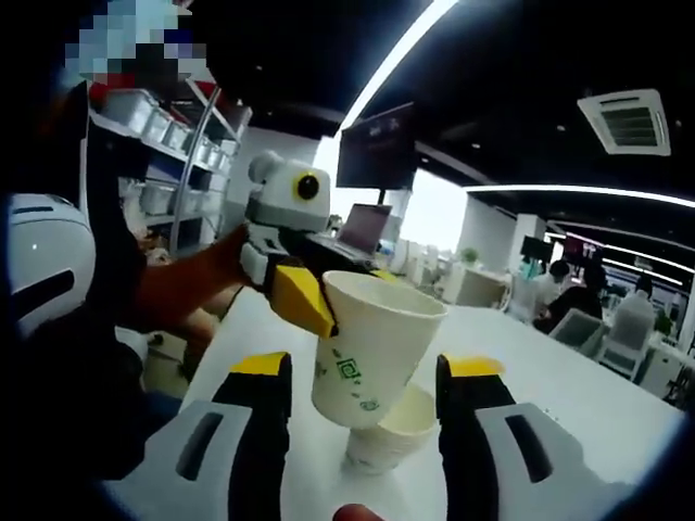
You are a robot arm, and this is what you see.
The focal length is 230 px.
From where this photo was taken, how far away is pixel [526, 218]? 19.0ft.
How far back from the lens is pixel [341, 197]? 15.9ft.
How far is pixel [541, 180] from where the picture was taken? 11.4ft.
